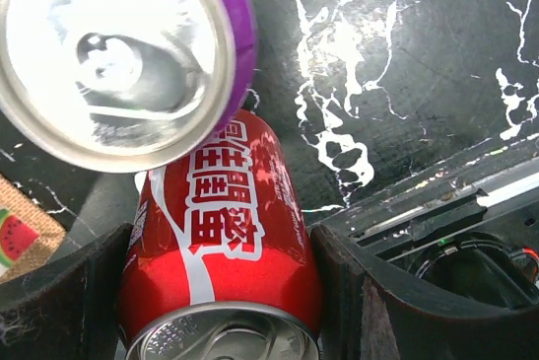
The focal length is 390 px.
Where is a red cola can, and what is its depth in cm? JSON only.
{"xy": [219, 306], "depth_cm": 9.6}
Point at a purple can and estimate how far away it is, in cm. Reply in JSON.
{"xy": [115, 52], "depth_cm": 8.5}
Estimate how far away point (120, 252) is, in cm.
12.9
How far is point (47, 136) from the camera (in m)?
0.09
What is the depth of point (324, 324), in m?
0.13
